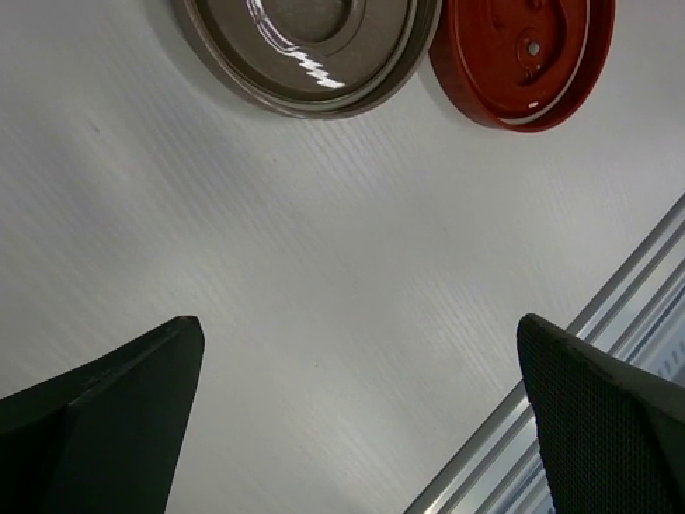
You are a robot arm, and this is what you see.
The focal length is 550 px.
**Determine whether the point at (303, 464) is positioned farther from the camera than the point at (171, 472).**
yes

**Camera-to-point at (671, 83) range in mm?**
366 millimeters

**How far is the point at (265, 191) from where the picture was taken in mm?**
240 millimeters

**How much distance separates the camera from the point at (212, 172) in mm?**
226 millimeters

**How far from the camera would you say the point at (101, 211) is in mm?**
209 millimeters

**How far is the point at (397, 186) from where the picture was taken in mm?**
274 millimeters

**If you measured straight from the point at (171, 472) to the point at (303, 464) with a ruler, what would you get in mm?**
168 millimeters

